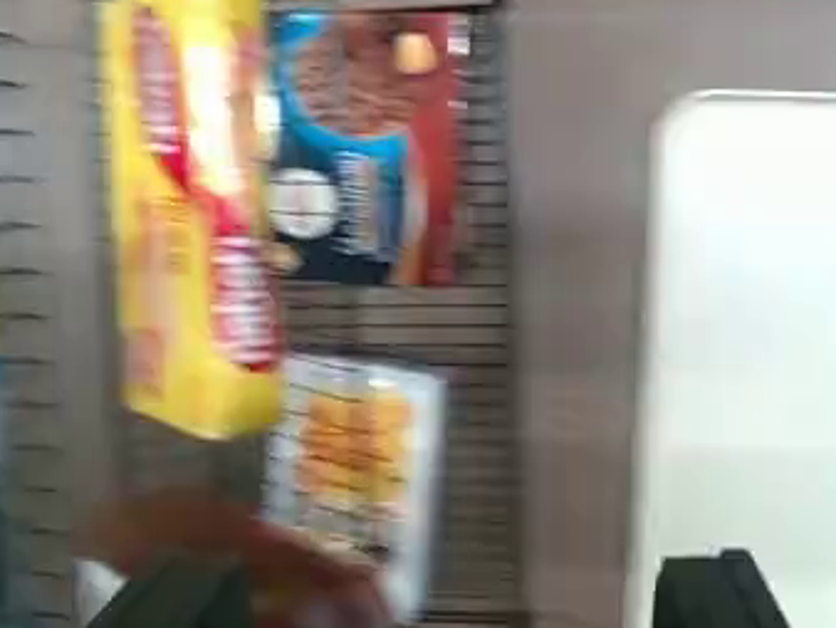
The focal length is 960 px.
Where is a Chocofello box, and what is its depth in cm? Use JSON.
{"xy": [367, 80], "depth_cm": 53.9}
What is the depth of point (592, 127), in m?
0.585
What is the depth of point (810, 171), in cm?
56.8
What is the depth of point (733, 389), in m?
0.590
